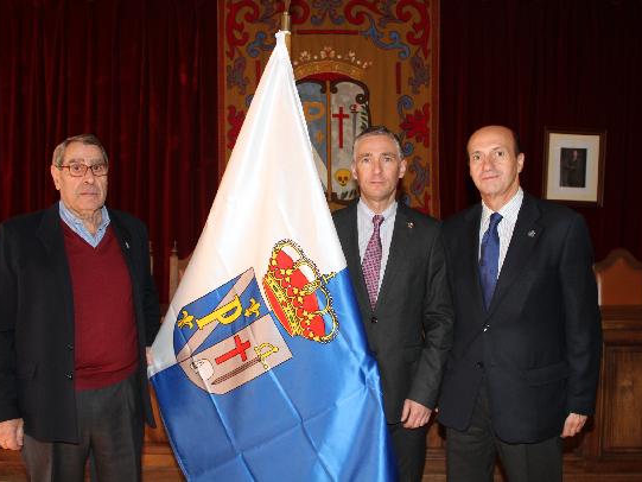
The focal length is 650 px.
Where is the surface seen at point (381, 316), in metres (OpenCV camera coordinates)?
(0.18, 0.23, 1.99)

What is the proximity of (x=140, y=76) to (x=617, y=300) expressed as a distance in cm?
378

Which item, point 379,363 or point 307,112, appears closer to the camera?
point 379,363

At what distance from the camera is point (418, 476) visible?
6.71 ft

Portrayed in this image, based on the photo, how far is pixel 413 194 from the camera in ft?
16.6

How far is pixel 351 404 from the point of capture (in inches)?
71.2

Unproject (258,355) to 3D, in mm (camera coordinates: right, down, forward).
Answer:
(-177, 322, 1842)

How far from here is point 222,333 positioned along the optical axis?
1867 millimetres

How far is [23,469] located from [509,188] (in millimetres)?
2586

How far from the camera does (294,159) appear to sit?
6.17 ft

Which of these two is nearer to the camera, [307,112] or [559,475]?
[559,475]

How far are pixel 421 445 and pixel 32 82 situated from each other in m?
4.32

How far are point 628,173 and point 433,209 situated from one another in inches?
67.3

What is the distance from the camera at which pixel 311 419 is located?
5.96 ft

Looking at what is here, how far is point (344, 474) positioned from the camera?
70.6 inches

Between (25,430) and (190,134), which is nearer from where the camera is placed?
(25,430)

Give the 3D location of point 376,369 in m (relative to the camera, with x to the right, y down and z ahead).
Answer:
(0.16, 0.36, 1.84)

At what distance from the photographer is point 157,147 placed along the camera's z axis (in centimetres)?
515

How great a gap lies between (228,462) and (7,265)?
0.85m

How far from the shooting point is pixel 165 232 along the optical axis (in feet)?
16.9

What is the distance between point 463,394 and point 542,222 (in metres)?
0.58
